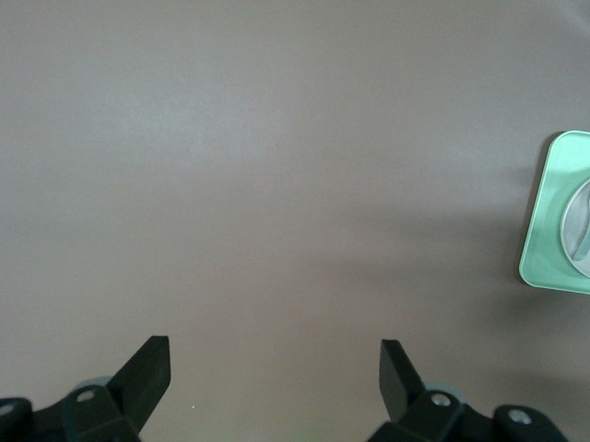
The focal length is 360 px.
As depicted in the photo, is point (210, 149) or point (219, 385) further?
point (219, 385)

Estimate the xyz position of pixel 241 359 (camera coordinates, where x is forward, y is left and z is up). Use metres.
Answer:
(0.648, 0.102, -0.245)

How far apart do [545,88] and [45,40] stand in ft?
2.640

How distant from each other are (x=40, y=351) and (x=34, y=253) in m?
0.184

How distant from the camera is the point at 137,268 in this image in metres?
0.623

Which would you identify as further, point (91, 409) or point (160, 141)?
point (160, 141)

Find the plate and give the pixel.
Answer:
[580, 226]

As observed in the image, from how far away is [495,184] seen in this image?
595 millimetres

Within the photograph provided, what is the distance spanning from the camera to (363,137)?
0.585 m

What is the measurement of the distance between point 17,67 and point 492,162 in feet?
2.597

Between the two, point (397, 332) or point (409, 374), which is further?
point (397, 332)

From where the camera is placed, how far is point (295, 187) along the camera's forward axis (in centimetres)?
59.9

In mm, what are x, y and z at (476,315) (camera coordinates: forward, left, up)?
(631, -317, -161)

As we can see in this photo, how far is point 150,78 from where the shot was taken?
574 millimetres

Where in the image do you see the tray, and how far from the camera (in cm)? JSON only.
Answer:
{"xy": [553, 211], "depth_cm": 59.4}

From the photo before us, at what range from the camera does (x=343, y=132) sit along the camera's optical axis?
58.4cm

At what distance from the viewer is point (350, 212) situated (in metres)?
0.604

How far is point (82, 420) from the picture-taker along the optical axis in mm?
93

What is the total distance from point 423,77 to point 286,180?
10.86 inches
